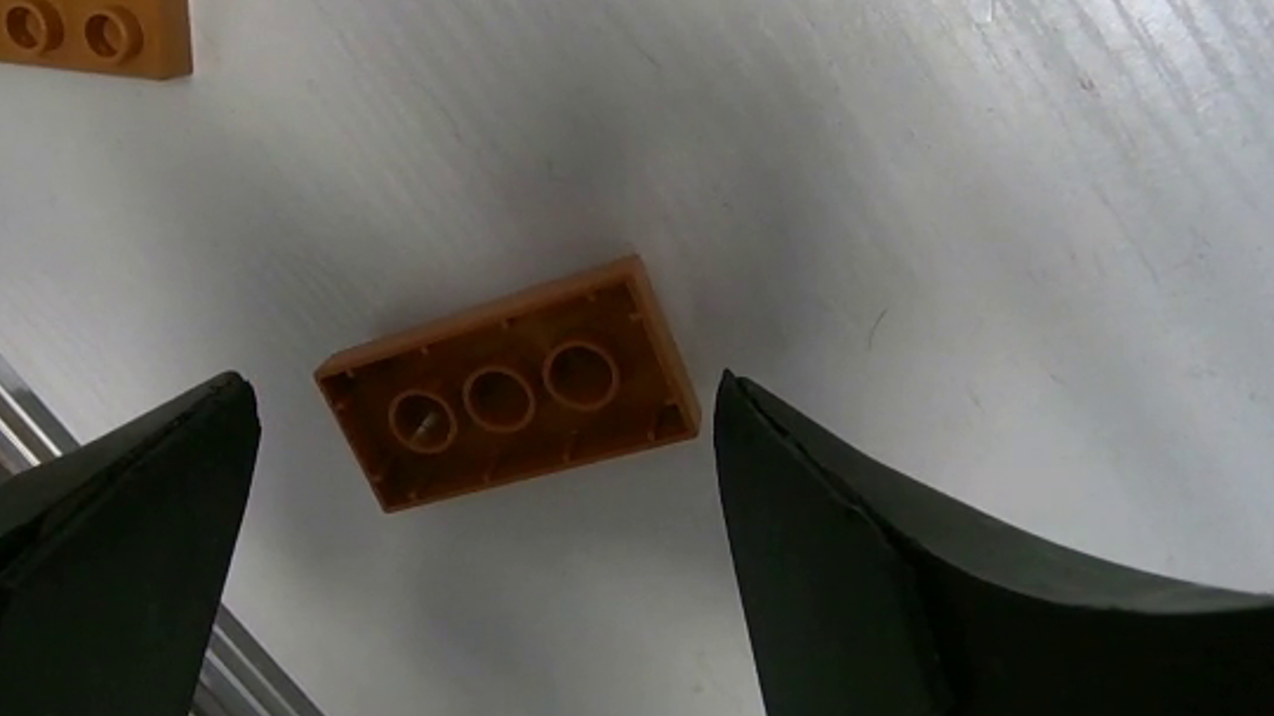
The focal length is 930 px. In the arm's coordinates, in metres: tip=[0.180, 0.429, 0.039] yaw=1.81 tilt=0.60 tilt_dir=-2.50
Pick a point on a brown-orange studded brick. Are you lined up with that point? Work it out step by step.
Brown-orange studded brick: at (556, 375)
Where the gripper would land if lowered straight down: (509, 361)
Offset right in the image ≈ 0.008 m
Offset up in the image ≈ -0.002 m
Image right, in the arm's axes = (cos(yaw), sin(yaw)) = (cos(1.81), sin(1.81)) = (-0.237, 0.972)
Image up, in the arm's axes = (-sin(yaw), cos(yaw)) = (-0.972, -0.237)
Move = offset right × image right + offset up × image up = 0.008 × (-0.237, 0.972) + (-0.002) × (-0.972, -0.237) = (0.000, 0.008) m
New position = tip + move = (0.180, 0.429) + (0.000, 0.008) = (0.180, 0.437) m
Distance to move = √(0.000² + 0.008²) = 0.008 m
Lined up (within 0.02 m)? 0.008 < 0.02, so yes
